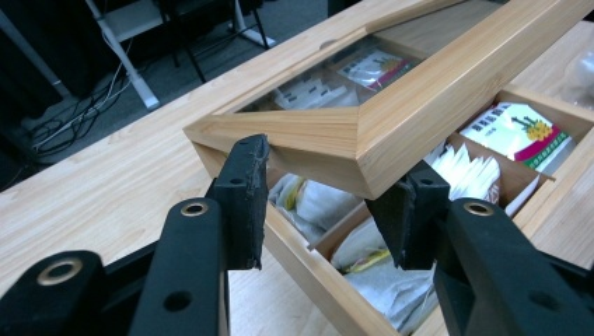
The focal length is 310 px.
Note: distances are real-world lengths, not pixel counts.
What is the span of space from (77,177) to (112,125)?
145.4 cm

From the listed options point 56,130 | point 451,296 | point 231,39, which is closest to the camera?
point 451,296

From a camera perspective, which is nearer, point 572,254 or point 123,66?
point 572,254

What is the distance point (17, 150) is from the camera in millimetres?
1247

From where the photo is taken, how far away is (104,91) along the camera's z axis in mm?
1841

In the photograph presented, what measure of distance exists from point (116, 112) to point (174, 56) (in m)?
0.520

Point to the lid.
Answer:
(433, 90)

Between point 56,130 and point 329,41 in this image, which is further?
point 56,130

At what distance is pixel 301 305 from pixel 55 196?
31.6cm

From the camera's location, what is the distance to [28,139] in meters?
1.621

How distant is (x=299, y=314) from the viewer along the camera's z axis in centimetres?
22.7

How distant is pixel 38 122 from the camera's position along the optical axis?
1722 mm

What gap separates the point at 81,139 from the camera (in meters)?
1.565

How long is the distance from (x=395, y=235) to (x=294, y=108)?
0.716 ft

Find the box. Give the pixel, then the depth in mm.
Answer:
(308,273), 180 mm

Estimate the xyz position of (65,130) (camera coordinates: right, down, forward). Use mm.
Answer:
(-1256, -203, 1631)

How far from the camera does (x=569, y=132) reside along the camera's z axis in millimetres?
224

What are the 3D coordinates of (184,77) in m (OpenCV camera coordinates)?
(-0.682, -0.547, 1.829)

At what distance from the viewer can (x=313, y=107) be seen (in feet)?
0.952
